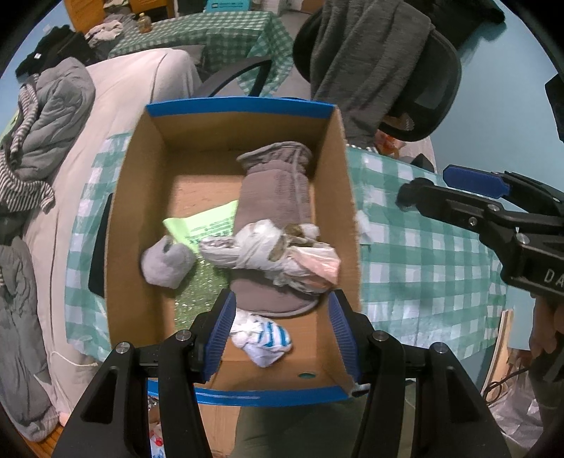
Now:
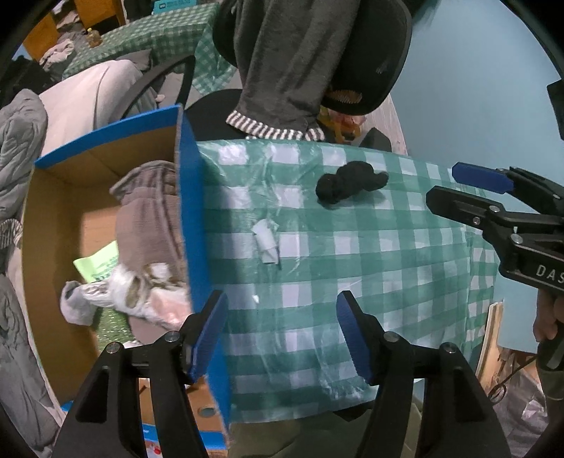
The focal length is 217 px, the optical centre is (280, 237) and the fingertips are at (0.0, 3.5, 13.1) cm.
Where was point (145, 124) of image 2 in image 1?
[290, 108]
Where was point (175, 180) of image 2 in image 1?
[306, 163]
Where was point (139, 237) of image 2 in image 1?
[275, 202]
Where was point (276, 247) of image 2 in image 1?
[368, 233]
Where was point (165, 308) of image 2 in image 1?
[311, 263]
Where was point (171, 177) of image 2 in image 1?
[303, 159]
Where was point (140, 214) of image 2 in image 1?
[278, 183]
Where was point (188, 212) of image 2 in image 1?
[346, 189]
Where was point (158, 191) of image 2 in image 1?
[294, 167]
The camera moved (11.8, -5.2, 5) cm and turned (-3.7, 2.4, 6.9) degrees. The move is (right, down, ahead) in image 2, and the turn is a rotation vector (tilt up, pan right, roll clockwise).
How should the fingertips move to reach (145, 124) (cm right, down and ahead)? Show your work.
Same point in image 1: (290, 108)
Lens distortion: too large to triangulate
Depth ≈ 15.0 cm
Right of the camera ≈ -12.4 cm
Down from the camera ≈ -10.4 cm
From the fingertips = (right, down, depth) - fingertips = (-12.4, -10.4, 15.0) - (0.0, 3.5, 13.1) = (-12.4, -13.9, 1.9) cm
Is that point where the fingertips would close? no
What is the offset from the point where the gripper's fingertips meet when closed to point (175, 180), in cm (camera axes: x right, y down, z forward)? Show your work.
Same point in image 1: (306, 163)
Lens distortion: too large to triangulate
Depth ≈ 20.0 cm
Right of the camera ≈ -11.0 cm
Down from the camera ≈ -5.9 cm
From the fingertips = (right, down, depth) - fingertips = (-11.0, -5.9, 20.0) - (0.0, 3.5, 13.1) = (-11.0, -9.4, 6.9) cm
Is that point where the fingertips would close? no
